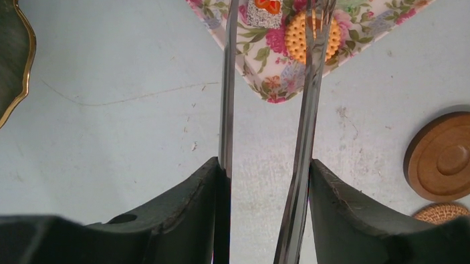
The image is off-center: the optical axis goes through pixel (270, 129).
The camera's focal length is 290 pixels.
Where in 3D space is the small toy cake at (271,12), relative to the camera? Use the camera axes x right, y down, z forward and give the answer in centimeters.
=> (0.1, -8.5, 20.7)
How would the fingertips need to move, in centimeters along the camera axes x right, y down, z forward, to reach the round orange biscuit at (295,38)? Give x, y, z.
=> (2.3, -9.6, 9.7)
